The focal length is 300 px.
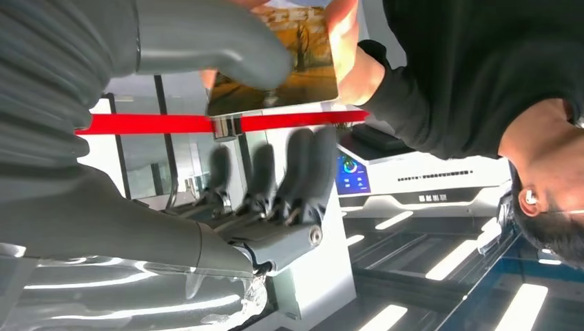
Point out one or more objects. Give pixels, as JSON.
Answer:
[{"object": "card", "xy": [297, 58]}]

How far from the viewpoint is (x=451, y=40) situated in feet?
1.821

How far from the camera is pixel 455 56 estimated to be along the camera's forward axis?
56.4cm

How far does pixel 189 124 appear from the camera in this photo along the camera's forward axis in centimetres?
75.9

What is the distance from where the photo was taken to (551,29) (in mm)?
498

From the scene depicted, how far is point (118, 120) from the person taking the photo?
0.675 meters

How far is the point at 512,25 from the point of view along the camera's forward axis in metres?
0.516
